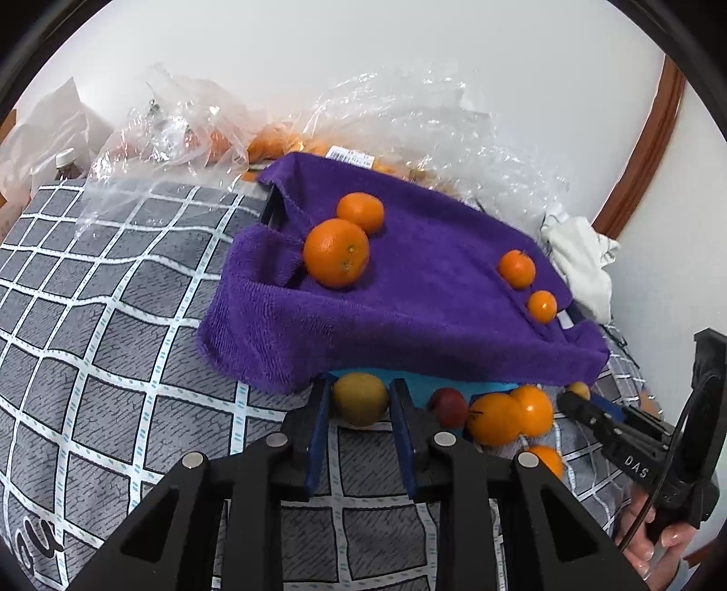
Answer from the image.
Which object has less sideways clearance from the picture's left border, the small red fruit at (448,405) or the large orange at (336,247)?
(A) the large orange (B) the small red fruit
A
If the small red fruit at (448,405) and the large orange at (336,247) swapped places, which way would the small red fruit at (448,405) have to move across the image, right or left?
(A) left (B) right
A
